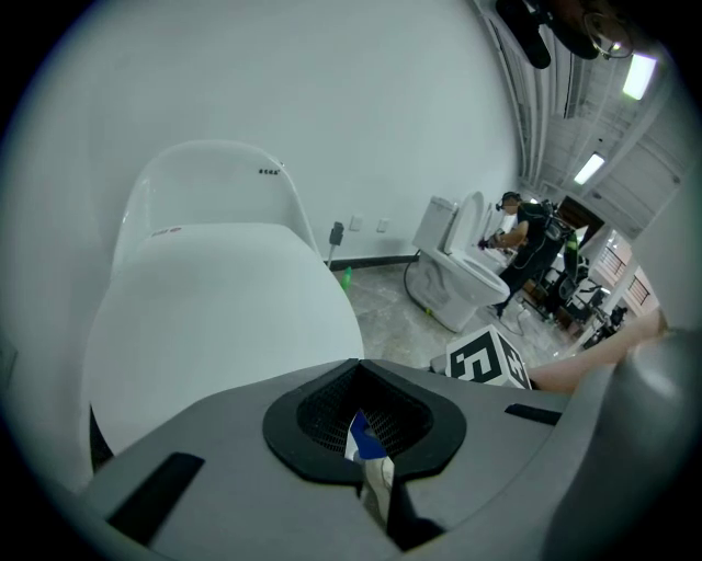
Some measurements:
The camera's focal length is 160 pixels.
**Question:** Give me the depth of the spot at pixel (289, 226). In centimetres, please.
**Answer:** Approx. 39.6 cm.

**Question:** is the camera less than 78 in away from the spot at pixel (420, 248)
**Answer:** Yes.

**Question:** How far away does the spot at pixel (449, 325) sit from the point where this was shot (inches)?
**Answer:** Approx. 40.8 in.

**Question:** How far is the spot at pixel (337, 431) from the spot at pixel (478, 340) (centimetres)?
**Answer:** Approx. 15.2 cm.

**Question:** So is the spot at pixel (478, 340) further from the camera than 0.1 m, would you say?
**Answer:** Yes.

